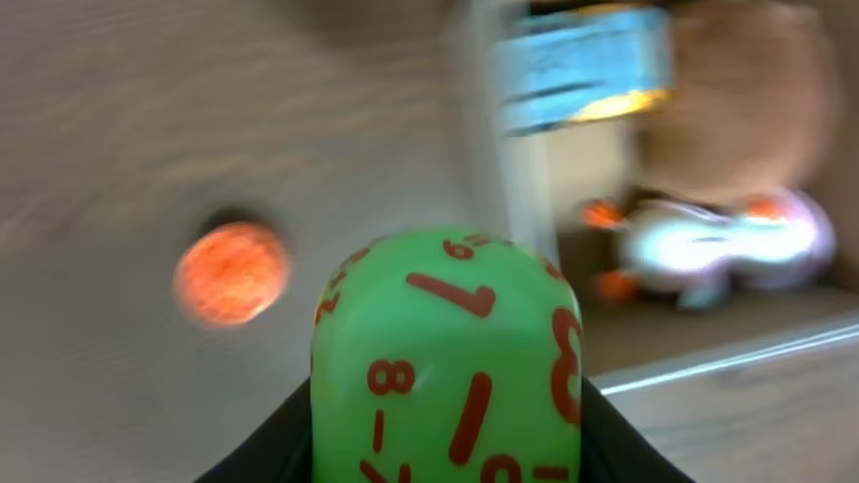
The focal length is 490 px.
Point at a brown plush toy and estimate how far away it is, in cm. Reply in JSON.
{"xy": [735, 137], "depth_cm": 22.8}
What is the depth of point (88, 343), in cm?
28.4
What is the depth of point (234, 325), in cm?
29.3
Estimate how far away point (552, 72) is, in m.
0.221
